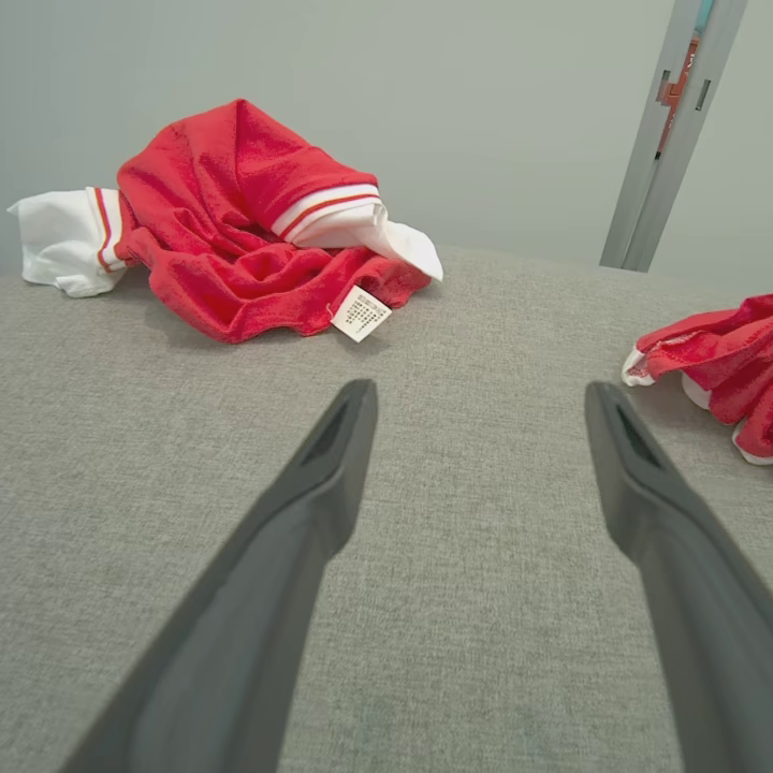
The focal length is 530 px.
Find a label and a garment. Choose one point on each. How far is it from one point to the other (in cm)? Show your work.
Label: pixel (362, 312), depth ≈ 28.5 cm
Garment: pixel (257, 229), depth ≈ 33.8 cm
Gap in the image plane ≈ 9.9 cm
Depth gap = 33.8 - 28.5 = 5.3 cm
Total distance = √(gap in the image plane² + depth gap²) = √(9.9² + 5.3²) = 11.2 cm
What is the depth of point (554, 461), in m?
0.241
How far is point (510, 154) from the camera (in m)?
0.689
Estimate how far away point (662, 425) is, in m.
0.270
